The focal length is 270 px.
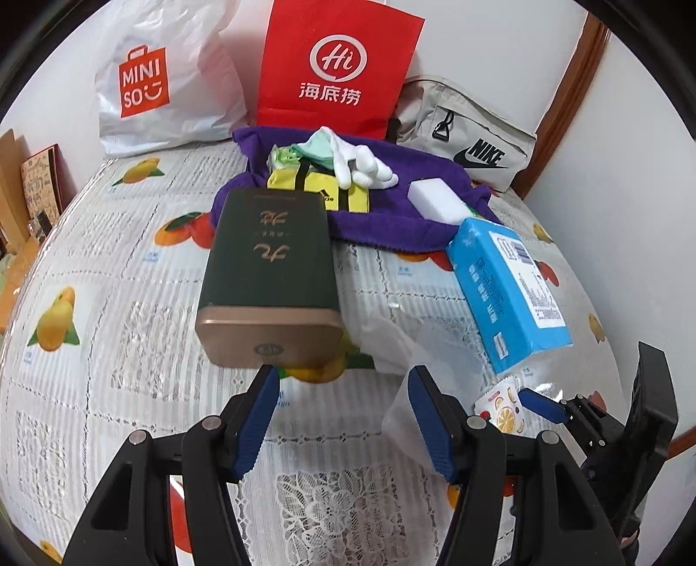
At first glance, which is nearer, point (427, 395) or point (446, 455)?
point (446, 455)

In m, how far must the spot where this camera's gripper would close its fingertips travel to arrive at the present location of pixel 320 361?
0.04

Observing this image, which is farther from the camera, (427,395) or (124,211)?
(124,211)

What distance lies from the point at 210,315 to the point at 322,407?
0.10m

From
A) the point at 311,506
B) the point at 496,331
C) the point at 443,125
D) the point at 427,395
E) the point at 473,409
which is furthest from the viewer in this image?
the point at 443,125

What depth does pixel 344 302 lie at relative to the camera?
8.77 inches

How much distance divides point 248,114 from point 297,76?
0.11 m

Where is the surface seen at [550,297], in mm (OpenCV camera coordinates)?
(214, -5, 215)

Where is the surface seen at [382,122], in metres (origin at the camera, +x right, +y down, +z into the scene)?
(0.067, -0.309, 0.379)

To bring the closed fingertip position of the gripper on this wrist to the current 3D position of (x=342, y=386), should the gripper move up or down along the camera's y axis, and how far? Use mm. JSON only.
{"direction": "down", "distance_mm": 24}

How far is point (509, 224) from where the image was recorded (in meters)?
0.42

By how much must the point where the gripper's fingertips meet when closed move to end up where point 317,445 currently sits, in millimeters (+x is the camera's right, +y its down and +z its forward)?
(-17, 56, 22)

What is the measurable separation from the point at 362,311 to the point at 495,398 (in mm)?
139

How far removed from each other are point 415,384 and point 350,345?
95 mm

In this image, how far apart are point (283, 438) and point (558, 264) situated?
54.9cm

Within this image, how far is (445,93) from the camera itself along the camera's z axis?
0.34 metres

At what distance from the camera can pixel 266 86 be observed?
0.994 ft

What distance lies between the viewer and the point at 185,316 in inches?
6.99

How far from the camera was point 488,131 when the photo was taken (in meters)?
0.39

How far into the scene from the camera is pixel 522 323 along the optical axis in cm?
18.4

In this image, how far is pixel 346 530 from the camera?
0.12 m

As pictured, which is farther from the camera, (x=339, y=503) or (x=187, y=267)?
(x=187, y=267)

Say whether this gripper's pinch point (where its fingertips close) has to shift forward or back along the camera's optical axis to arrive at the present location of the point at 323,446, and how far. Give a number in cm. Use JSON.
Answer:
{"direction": "forward", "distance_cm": 2.3}

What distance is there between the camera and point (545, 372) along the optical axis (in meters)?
0.23

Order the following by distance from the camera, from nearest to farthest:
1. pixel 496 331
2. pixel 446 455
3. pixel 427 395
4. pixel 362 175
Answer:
1. pixel 446 455
2. pixel 427 395
3. pixel 496 331
4. pixel 362 175

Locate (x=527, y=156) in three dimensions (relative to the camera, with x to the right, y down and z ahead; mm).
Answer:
(423, -338, 439)

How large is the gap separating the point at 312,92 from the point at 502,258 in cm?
36.3
